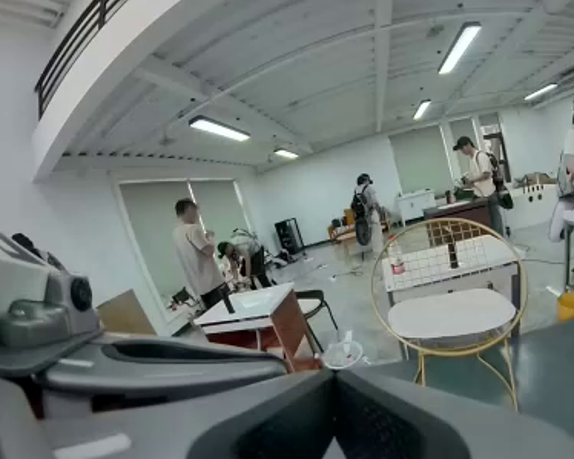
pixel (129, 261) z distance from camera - 10.4 ft
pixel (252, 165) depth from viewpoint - 19.4 ft
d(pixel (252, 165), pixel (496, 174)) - 17.0 ft
